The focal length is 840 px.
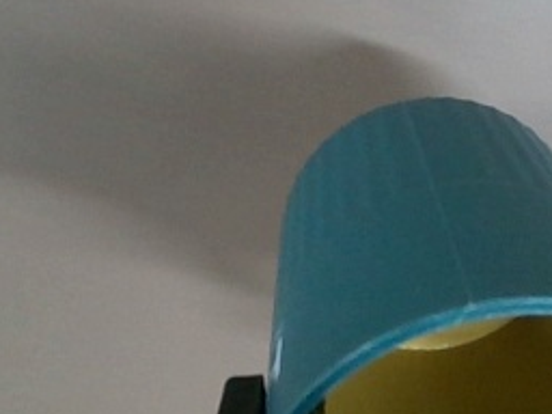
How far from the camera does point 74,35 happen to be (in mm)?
264

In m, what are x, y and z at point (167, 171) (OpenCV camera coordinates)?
(-0.035, -0.012, 0.278)

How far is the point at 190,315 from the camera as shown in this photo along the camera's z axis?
0.296 metres

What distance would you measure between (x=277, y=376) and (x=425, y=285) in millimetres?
34

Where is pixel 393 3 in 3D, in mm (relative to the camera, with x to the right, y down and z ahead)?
(37, -63, 253)

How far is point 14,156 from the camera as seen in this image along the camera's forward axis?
0.918ft

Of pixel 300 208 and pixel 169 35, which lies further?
pixel 169 35

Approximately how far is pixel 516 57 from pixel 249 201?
0.099m

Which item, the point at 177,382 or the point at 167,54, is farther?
the point at 177,382

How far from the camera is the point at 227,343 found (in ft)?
0.982

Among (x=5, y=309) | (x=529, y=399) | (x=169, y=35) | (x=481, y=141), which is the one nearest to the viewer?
(x=481, y=141)

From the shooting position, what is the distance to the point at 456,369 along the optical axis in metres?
0.222

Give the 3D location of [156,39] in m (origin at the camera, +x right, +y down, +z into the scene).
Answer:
(-0.038, -0.053, 0.263)

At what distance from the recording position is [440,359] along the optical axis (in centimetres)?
22.7

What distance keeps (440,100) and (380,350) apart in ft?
0.303

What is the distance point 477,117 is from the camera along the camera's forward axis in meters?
0.185

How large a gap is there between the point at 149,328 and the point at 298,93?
99 millimetres

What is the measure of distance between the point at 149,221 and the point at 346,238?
0.485 ft

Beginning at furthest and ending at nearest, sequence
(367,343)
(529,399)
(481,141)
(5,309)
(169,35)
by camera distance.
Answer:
(5,309) > (169,35) > (529,399) > (481,141) > (367,343)

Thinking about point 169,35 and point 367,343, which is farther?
point 169,35

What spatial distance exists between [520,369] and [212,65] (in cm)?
13.0

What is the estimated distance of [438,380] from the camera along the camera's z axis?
220mm

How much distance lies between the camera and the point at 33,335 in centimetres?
30.3
